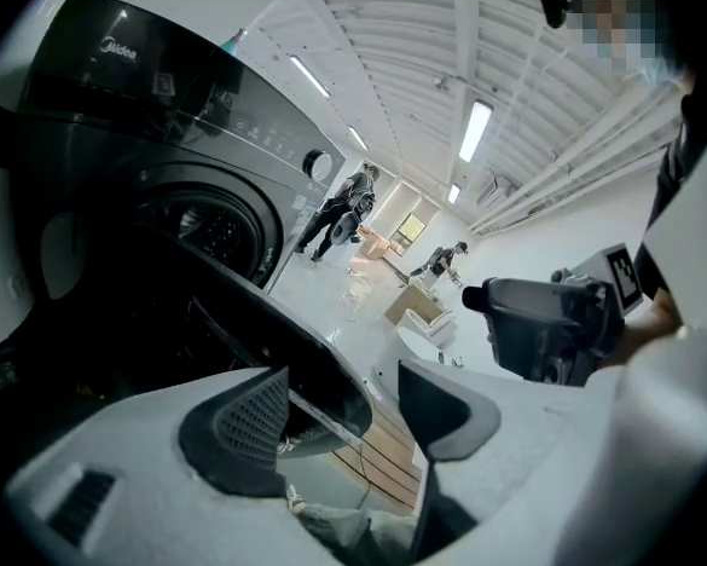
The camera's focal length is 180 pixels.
<question>whats closer to the camera the spot at pixel column 370, row 237 or the spot at pixel column 287, row 142
Reply in plain English.</question>
<answer>Depth-wise, of the spot at pixel column 370, row 237 and the spot at pixel column 287, row 142, the nearer is the spot at pixel column 287, row 142.</answer>
<question>distance from camera to the spot at pixel column 487, row 202? Reply in plain English.</question>
<answer>The z-distance from the camera to the spot at pixel column 487, row 202 is 295 centimetres.</answer>
<question>Estimate the camera's range to the spot at pixel column 399, row 156. Reply in plain English.</question>
<answer>In camera coordinates, the spot at pixel column 399, row 156 has a depth of 427 centimetres.</answer>
<question>Does the spot at pixel column 380, row 143 lie beyond 200 centimetres of the camera?</question>
<answer>yes</answer>
<question>Depth estimate for the spot at pixel column 503, row 195, please. Reply in plain English.</question>
<answer>The spot at pixel column 503, row 195 is at a depth of 232 centimetres.</answer>
<question>Quick one: depth of the spot at pixel column 355, row 248? Reply in plain English.</question>
<answer>The camera sees the spot at pixel column 355, row 248 at a depth of 321 centimetres.</answer>
<question>Give the 3D distance separating the spot at pixel column 503, row 195 and the spot at pixel column 370, row 237. Reply in plain English.</question>
<answer>A straight line from the spot at pixel column 503, row 195 to the spot at pixel column 370, row 237 would be 303 centimetres long.</answer>
<question>what is distance between the spot at pixel column 487, row 202 and the spot at pixel column 287, row 142
Reply in plain English.</question>
<answer>A string stretched from the spot at pixel column 487, row 202 to the spot at pixel column 287, row 142 would measure 406 centimetres.</answer>
